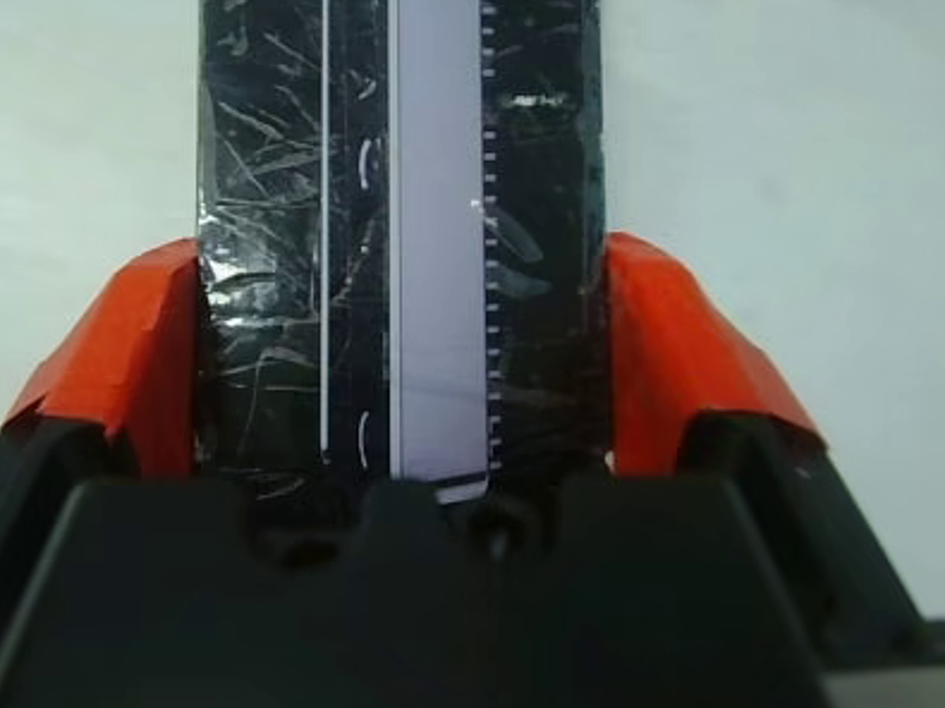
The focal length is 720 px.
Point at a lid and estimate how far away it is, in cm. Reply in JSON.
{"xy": [395, 77], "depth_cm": 11.7}
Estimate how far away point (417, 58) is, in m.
0.118
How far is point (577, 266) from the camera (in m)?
0.115
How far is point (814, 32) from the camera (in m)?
0.212
